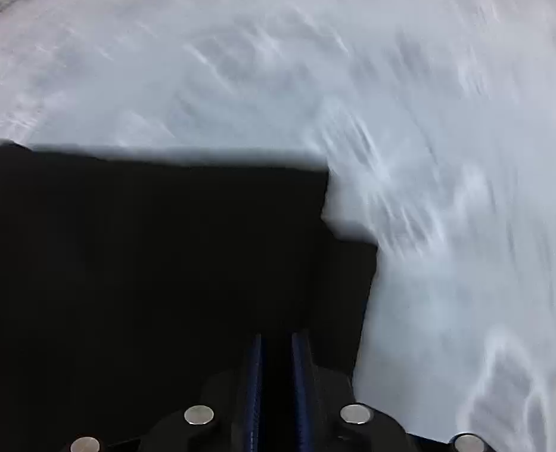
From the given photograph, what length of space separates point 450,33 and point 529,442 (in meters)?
0.32

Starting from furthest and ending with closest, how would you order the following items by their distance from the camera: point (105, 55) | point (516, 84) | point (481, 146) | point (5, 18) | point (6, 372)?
1. point (5, 18)
2. point (105, 55)
3. point (516, 84)
4. point (481, 146)
5. point (6, 372)

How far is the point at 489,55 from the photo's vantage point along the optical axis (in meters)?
0.25

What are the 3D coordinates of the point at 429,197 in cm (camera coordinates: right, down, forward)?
(8.2, -1.7, 18.9)

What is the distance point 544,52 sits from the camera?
9.90 inches

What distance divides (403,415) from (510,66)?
0.28 metres

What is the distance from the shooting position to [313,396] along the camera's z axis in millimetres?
86

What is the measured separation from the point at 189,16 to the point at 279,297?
348mm

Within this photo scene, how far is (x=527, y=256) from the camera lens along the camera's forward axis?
0.16m

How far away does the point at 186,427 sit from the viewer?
0.230ft

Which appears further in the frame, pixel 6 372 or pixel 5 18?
pixel 5 18

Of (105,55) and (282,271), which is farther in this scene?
(105,55)

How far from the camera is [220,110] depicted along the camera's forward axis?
0.25m

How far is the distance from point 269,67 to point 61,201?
0.592ft

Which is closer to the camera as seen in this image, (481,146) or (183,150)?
(481,146)

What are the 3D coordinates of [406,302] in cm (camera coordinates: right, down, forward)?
(5.9, 3.4, 16.1)

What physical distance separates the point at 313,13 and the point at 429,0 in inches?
5.09

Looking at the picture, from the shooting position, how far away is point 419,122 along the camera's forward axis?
0.22 metres

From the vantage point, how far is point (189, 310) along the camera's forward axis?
158mm

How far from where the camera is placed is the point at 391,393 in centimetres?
14.0

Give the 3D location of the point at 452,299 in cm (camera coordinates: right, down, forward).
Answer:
(8.2, 3.3, 15.8)

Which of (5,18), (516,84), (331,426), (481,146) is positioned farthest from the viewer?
(5,18)

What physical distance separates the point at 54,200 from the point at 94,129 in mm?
97
